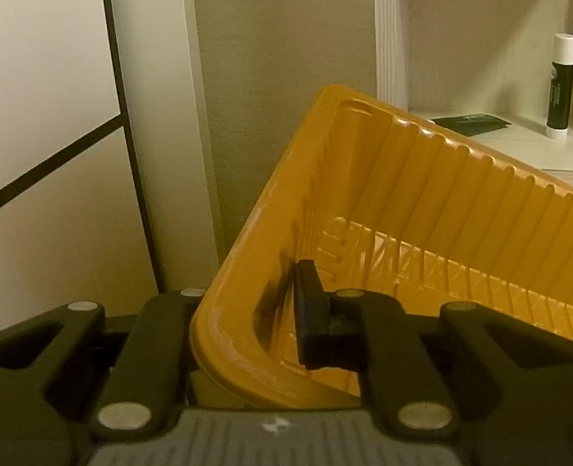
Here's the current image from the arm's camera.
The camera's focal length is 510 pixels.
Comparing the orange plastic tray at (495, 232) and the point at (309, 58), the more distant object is the point at (309, 58).
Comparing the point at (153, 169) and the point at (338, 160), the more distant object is the point at (153, 169).
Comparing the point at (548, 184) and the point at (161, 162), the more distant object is the point at (161, 162).
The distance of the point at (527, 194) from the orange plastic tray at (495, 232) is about 2.8 centimeters.
